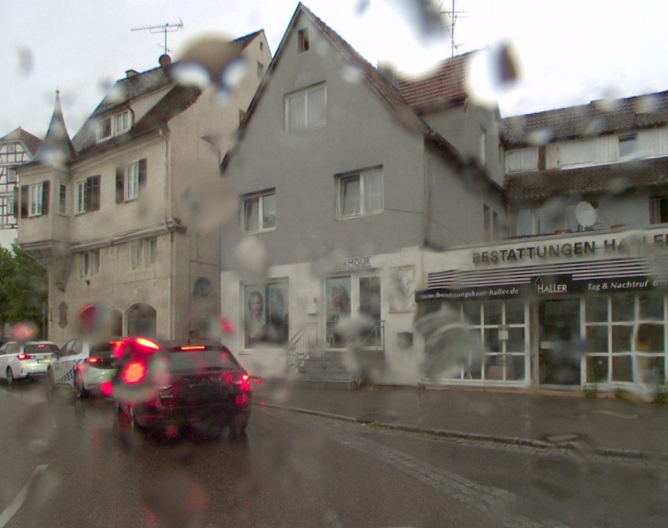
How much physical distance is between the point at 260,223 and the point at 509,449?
1348 centimetres

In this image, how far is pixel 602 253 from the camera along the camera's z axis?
13.8 metres

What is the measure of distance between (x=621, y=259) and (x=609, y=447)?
7020 mm

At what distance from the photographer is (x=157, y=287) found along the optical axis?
73.4 ft

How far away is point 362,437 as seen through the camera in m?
8.50

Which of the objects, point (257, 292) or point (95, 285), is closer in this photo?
point (257, 292)

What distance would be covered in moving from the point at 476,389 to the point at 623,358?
3291 millimetres

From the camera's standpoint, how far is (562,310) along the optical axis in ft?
61.3

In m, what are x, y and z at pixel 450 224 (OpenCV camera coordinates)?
(3.44, -1.11, 18.11)

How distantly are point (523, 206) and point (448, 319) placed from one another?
34.5 feet

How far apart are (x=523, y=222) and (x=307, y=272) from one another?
10.8 meters

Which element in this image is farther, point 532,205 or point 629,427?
point 532,205

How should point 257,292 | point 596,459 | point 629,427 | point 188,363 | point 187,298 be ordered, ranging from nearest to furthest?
point 596,459 → point 188,363 → point 629,427 → point 257,292 → point 187,298

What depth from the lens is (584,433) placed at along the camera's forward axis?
854 centimetres

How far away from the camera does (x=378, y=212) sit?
56.6 ft

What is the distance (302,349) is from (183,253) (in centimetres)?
711

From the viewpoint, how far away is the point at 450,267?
15.7 meters

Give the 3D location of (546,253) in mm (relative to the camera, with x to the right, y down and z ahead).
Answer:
(4986, -177, 14335)

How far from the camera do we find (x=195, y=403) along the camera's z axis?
26.1 ft

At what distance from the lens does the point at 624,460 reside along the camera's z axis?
7.19 meters

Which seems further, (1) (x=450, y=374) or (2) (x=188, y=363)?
(1) (x=450, y=374)

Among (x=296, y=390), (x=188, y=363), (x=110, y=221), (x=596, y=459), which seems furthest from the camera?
(x=110, y=221)

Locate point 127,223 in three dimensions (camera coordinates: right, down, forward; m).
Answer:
(-8.42, -1.57, 23.46)
